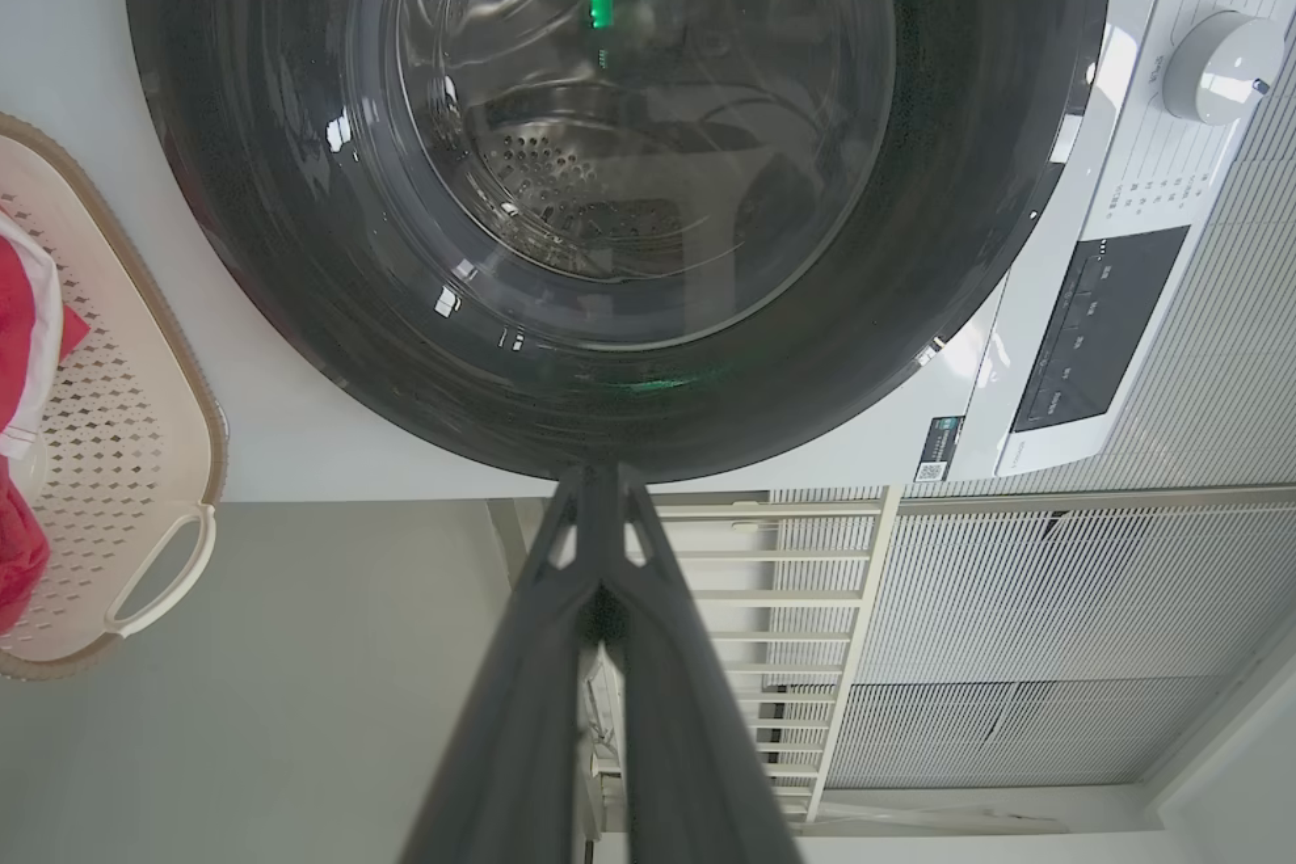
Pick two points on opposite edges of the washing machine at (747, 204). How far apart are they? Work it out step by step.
Real size ≈ 63.6 cm
Edges: (189, 204), (1211, 204)
Size in the image = 1211 − 189 = 1022 px
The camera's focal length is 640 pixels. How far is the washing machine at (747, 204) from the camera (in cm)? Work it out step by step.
Depth = focal length × real size ÷ size in the image = 640 × 63.6 ÷ 1022 = 39.8 cm
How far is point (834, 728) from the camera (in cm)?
231.9
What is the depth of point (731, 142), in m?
0.397
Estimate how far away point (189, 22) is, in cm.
31.9
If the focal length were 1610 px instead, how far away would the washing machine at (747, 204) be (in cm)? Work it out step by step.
Depth = focal length × real size ÷ size in the image = 1610 × 63.6 ÷ 1022 = 100.2 cm
